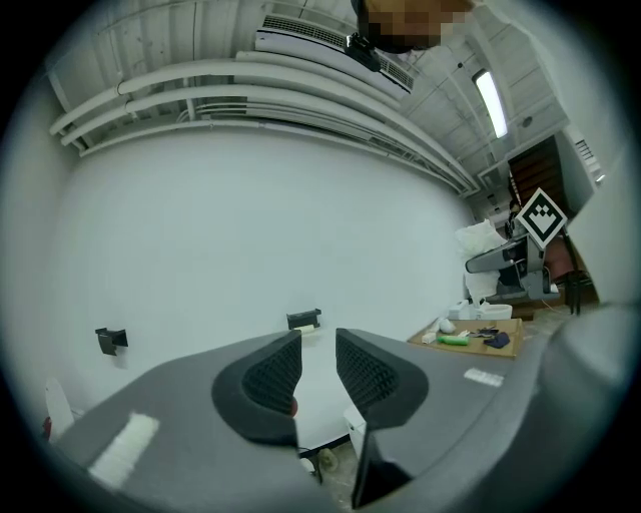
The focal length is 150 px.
Less than 200 cm from the camera: is that where the spot at (353, 252) is? Yes or no? Answer: yes
When you look at this picture and think about how far things are from the camera, which would you say is nearer, the spot at (189, 313) or the spot at (322, 181)? Use a full sentence. Answer: Of the spot at (189, 313) and the spot at (322, 181), the shallower in depth is the spot at (189, 313).
For this image, determine the depth of the spot at (344, 180). No need to be exact. Use a full sentence. Answer: The camera's distance to the spot at (344, 180) comes out to 118 cm.
Is the spot at (206, 139) nearer the camera than the spot at (370, 129), or is it the reverse? Use a full sentence. Answer: For the spot at (206, 139) versus the spot at (370, 129), closer to the camera is the spot at (206, 139).
